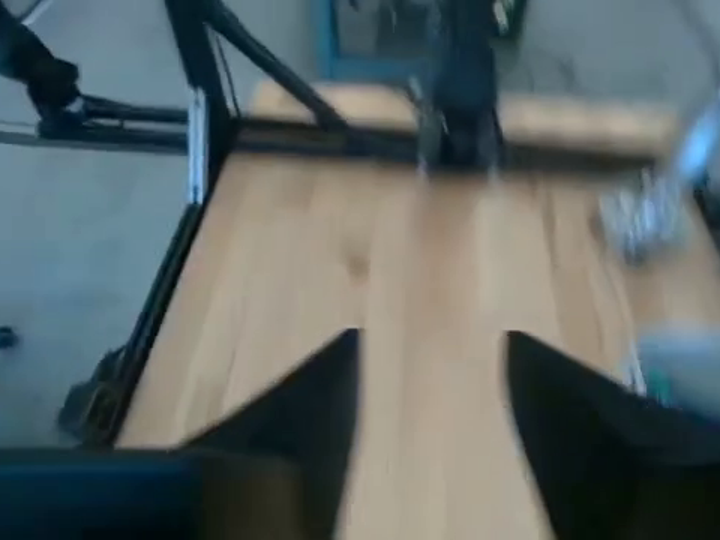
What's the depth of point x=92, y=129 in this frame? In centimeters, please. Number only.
77.3
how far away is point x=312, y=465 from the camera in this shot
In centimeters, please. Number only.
6.6
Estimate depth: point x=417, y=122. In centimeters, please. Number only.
78.4
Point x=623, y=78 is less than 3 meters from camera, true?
yes
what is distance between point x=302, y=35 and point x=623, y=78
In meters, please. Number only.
1.599
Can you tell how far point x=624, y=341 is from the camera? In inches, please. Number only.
22.0
